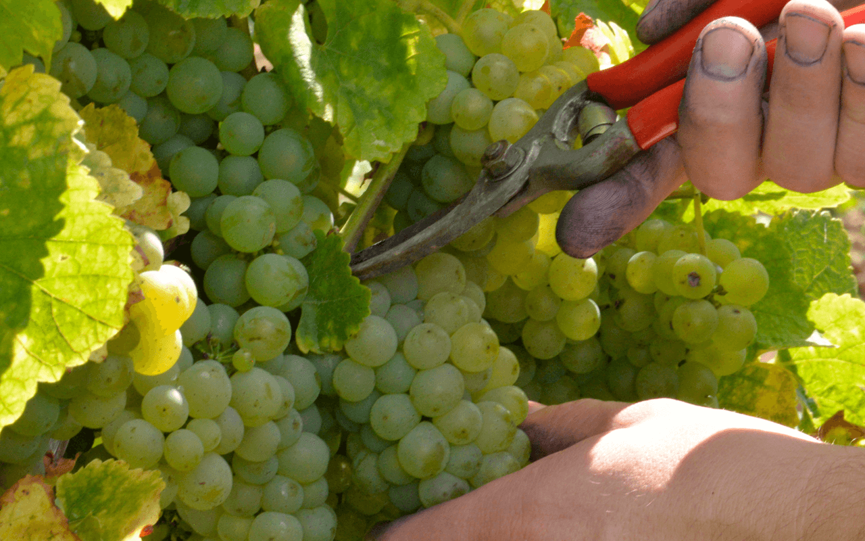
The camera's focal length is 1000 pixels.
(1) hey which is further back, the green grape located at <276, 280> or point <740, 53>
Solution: green grape located at <276, 280>
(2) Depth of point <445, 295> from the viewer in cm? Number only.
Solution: 28.8
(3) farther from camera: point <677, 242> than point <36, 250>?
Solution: yes
